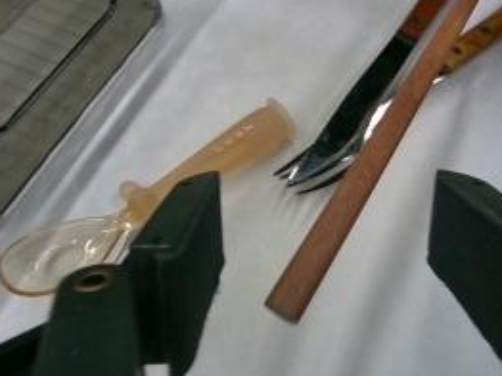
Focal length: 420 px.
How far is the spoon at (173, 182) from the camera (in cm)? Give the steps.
True span: about 13.5 cm
Edges: (4, 283), (288, 115)
Span in the image = sqrt((288 - 4)^2 + (283 - 115)^2) = 330 px
Distance = focal length * true span / span in the image = 420 * 13.5 / 330 = 17.2 cm
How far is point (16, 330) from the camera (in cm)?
15.6
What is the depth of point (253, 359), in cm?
15.6
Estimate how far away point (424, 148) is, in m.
0.20
